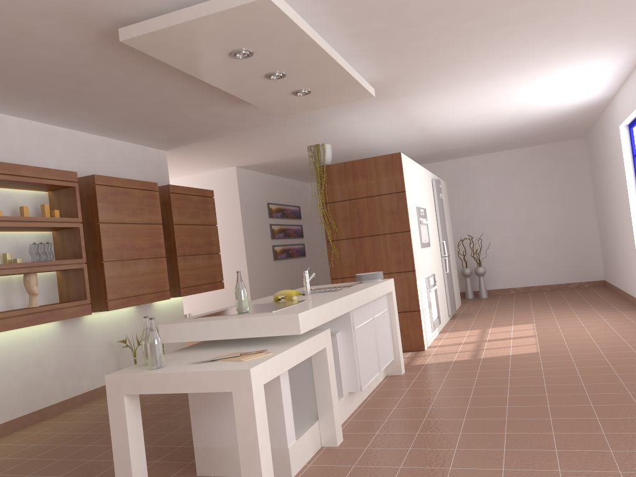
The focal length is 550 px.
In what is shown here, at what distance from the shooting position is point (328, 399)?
10.1ft

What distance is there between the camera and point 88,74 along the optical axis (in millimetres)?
3806

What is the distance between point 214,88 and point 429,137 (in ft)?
13.0

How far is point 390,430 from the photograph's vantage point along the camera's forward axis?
3222mm

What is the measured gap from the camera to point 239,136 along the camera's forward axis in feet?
20.4

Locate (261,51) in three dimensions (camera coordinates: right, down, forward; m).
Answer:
(-0.35, -1.15, 3.40)

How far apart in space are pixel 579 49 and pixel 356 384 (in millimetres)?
3290

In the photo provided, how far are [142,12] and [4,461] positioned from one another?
290 cm

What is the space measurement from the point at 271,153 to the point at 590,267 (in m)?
5.74

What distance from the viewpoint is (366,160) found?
565cm

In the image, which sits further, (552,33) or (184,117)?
(184,117)

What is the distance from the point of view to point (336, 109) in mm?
5528

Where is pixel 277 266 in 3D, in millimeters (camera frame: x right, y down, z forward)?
(-660, 455, 9074)

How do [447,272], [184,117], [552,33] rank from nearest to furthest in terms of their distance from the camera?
[552,33] → [184,117] → [447,272]

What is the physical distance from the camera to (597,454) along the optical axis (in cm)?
255

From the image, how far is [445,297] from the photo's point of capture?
285 inches

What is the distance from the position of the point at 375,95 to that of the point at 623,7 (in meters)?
2.12

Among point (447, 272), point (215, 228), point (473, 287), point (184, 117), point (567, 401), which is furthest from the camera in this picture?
point (473, 287)

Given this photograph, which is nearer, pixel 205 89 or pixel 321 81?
pixel 321 81

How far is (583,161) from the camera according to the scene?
923 cm

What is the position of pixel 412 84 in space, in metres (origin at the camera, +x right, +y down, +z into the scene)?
(0.86, -1.39, 4.98)

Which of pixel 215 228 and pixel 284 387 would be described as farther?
pixel 215 228

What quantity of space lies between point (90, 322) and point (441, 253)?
175 inches
